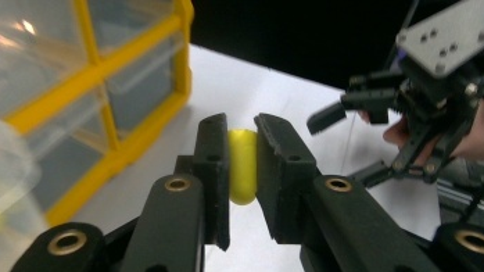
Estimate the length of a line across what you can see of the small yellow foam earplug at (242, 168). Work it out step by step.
Physical span ≈ 2.5 cm
Endpoints: (242, 129), (242, 204)
Span in pixels = 204 - 129 = 75 px
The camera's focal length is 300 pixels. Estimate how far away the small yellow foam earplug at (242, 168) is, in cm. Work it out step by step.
Distance = focal length · physical span / span in pixels = 300 · 2.5 / 75 = 10.0 cm
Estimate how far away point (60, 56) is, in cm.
20.8
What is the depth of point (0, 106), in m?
0.184
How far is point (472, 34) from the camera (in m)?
0.191
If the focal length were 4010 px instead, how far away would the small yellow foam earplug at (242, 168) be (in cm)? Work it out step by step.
Distance = focal length · physical span / span in pixels = 4010 · 2.5 / 75 = 133.7 cm
